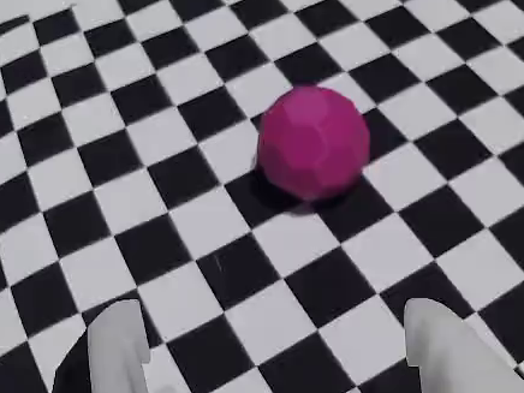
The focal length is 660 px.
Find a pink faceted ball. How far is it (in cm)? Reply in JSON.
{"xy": [315, 134], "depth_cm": 18.3}
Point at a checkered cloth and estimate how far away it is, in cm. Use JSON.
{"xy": [88, 140], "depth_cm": 21.8}
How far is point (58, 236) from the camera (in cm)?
19.5
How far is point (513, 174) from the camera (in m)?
0.21
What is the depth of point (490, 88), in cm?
23.2
